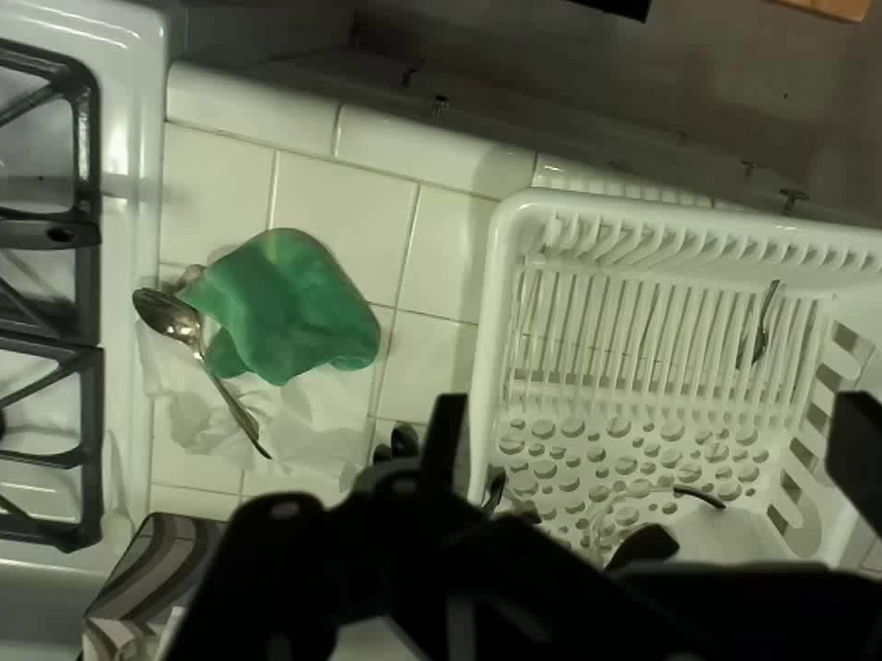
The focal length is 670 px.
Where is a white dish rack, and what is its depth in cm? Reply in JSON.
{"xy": [630, 407], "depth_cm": 62.8}
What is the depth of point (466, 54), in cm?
138.5
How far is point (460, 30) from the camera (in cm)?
136.7
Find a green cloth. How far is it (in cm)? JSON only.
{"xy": [279, 296], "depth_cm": 55.5}
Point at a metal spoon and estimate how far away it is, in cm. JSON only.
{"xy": [169, 315], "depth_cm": 55.0}
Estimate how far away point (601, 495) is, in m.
0.671
